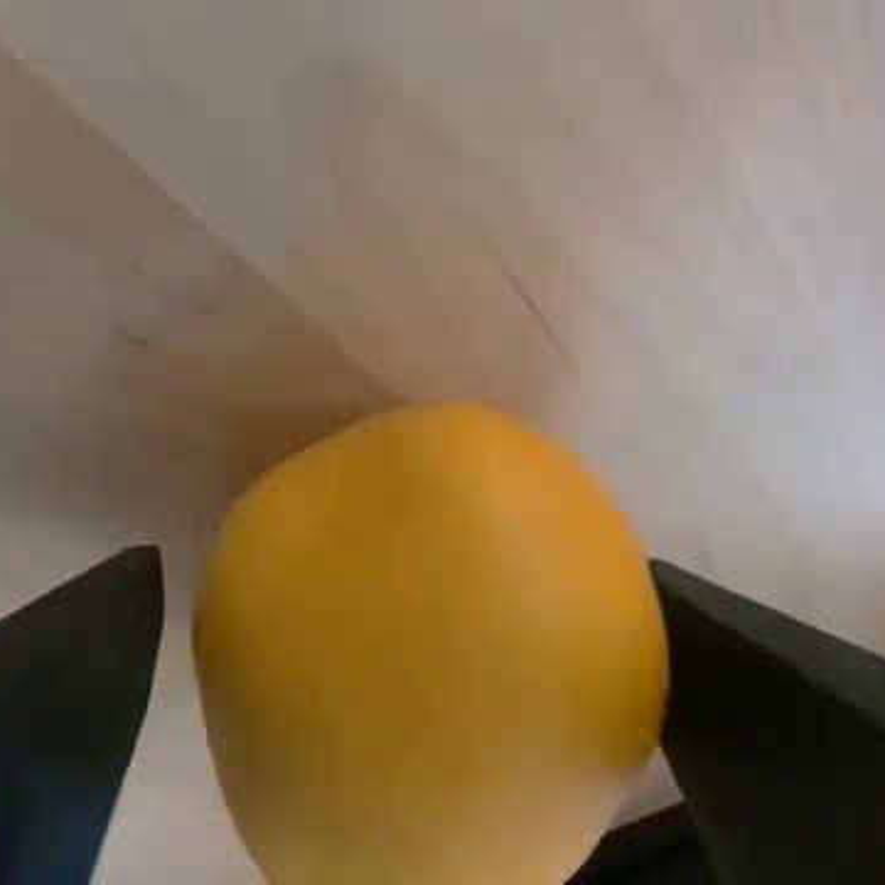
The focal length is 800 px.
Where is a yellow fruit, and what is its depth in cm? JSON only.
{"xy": [431, 652], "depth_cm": 7.8}
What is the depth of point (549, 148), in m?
0.09
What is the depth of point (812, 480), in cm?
12.5
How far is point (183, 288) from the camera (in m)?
0.10
